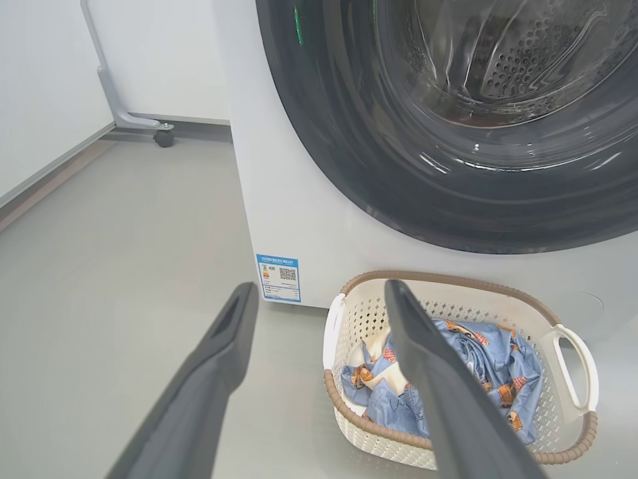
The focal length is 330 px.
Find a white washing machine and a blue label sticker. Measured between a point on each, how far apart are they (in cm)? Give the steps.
White washing machine: at (484, 140), depth ≈ 33.5 cm
Blue label sticker: at (278, 268), depth ≈ 48.7 cm
Offset across the image ≈ 27.4 cm
Depth offset = 48.7 - 33.5 = 15.2 cm
Distance = √(offset across the image² + depth offset²) = √(27.4² + 15.2²) = 31.3 cm
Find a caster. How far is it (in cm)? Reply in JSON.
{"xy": [163, 137], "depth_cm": 95.7}
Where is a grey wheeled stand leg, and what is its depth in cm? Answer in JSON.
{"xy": [127, 120], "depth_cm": 93.7}
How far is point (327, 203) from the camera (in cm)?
38.5
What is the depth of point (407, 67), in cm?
29.7
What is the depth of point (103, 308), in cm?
57.1
